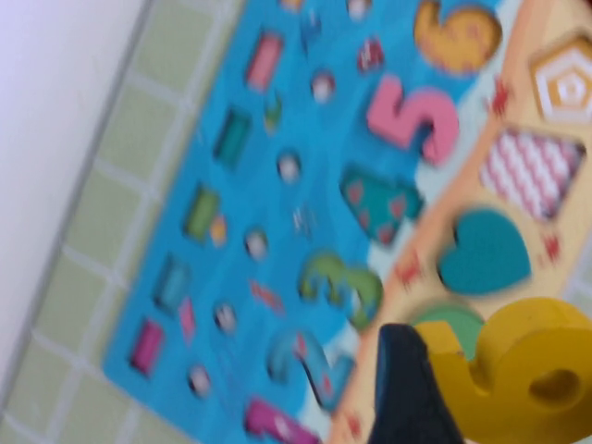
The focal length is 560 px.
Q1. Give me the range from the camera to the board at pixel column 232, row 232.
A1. The camera is 30.3 centimeters from the board at pixel column 232, row 232.

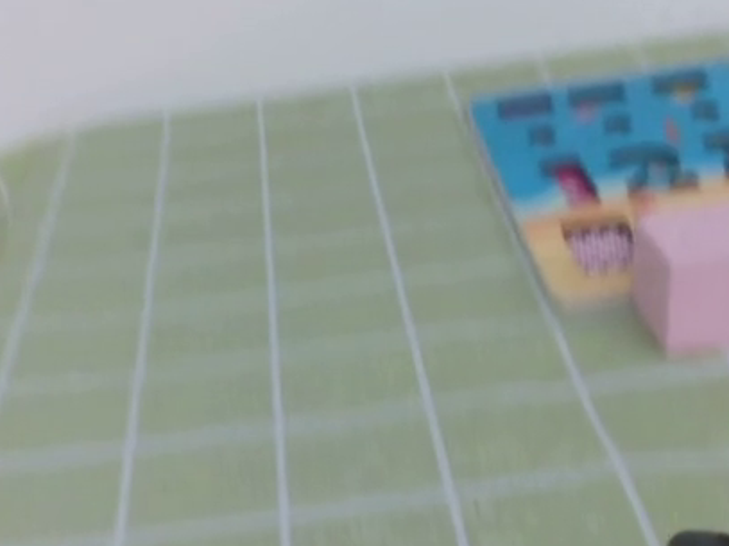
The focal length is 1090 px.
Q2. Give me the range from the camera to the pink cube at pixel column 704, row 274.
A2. The camera is 35.5 centimeters from the pink cube at pixel column 704, row 274.

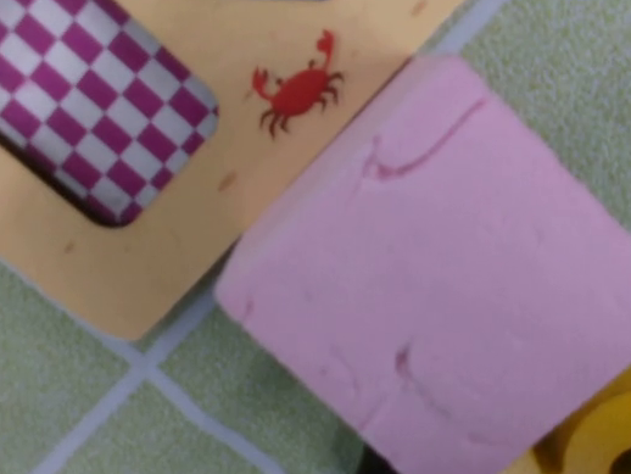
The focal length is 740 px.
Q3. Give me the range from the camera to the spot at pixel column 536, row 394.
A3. The camera is 8.4 centimeters from the spot at pixel column 536, row 394.

